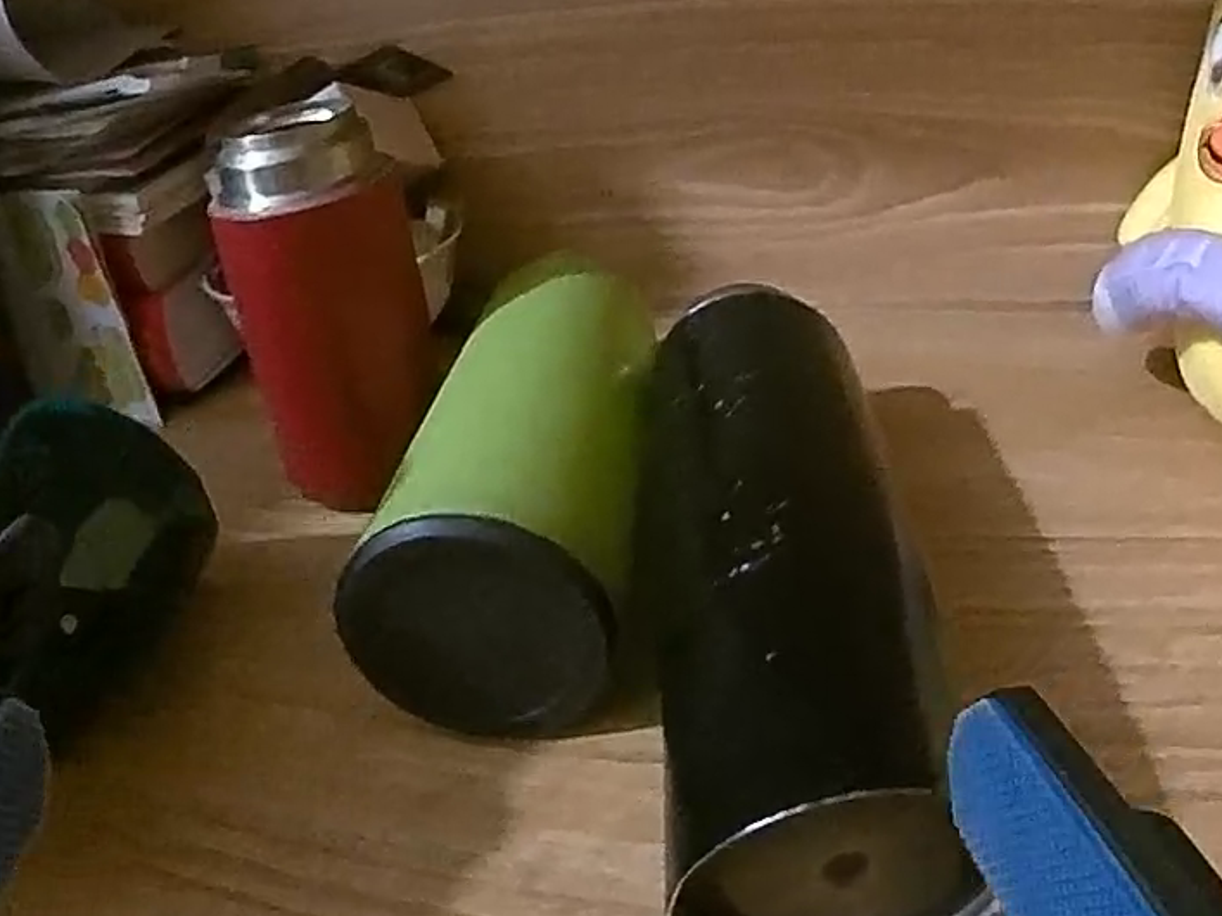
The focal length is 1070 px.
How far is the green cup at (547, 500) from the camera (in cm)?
25.0
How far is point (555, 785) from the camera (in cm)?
23.6
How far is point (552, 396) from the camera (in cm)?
27.5
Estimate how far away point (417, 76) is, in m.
0.428
